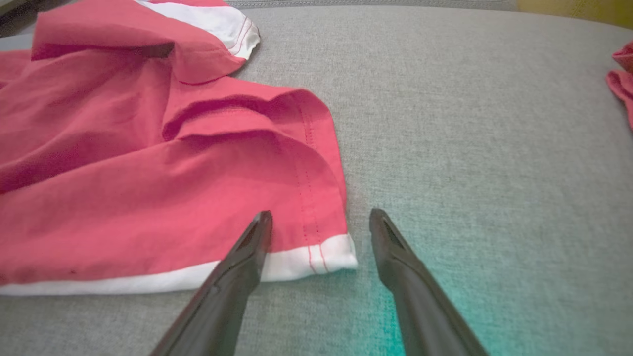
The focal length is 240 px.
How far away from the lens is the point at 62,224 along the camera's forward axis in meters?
0.10

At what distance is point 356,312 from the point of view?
94mm

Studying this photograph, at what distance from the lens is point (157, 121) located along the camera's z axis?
0.438 ft

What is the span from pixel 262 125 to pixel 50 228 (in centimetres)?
10.5

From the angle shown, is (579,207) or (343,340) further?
(579,207)

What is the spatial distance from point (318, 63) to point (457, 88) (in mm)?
97

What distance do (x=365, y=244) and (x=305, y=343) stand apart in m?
0.04

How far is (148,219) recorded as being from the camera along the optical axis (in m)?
0.11

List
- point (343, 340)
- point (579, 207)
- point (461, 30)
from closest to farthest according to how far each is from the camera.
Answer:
point (343, 340) → point (579, 207) → point (461, 30)

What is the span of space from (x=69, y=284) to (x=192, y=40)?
0.14 meters

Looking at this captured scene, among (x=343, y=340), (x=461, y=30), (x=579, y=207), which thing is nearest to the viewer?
(x=343, y=340)

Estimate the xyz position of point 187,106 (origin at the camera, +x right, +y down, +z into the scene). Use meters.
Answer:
(-0.064, -0.045, 0.119)

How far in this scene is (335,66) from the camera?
0.573 feet

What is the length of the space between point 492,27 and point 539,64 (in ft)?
0.22

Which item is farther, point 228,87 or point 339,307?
point 228,87

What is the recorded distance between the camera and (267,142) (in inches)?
4.67

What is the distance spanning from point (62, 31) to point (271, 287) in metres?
0.18

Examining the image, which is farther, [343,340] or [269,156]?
[269,156]

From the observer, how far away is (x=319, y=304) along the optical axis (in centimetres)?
9.6

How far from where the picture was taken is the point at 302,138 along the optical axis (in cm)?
13.0

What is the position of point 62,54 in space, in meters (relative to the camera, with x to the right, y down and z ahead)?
(-0.149, -0.084, 0.133)

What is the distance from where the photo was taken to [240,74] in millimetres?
172

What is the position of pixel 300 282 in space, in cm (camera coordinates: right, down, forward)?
(-0.7, 3.5, 10.0)
